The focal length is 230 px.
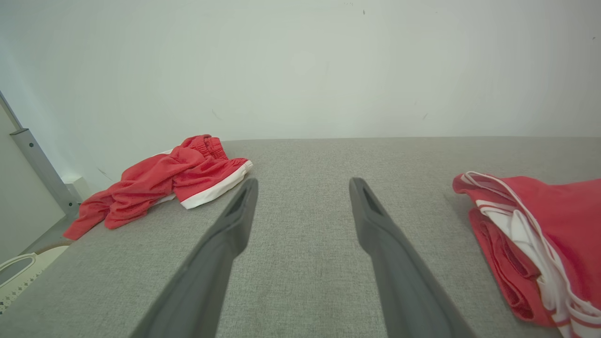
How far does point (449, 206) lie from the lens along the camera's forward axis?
10.61 inches

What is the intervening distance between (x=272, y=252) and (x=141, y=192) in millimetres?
188

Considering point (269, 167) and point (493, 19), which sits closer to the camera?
point (269, 167)

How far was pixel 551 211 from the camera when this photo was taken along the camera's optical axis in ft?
0.693

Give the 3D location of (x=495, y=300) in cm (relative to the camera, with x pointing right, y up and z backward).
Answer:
(16.2, -10.2, -18.3)

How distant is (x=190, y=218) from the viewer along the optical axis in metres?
0.287

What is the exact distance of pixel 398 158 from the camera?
37.4cm

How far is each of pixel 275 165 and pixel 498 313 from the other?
31.8 cm

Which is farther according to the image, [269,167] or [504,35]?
[504,35]

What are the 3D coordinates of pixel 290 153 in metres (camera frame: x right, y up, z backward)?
(-0.019, 0.047, -0.425)

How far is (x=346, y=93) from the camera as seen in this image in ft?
1.978

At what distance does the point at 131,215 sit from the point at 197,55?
0.472 m

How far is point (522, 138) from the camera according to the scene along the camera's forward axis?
16.96 inches

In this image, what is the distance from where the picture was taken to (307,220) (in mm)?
268

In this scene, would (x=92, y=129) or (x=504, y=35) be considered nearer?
(x=504, y=35)

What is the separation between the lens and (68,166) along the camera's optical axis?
778 millimetres

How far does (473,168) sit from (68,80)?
1.022 metres

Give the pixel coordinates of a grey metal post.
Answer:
[37,169]
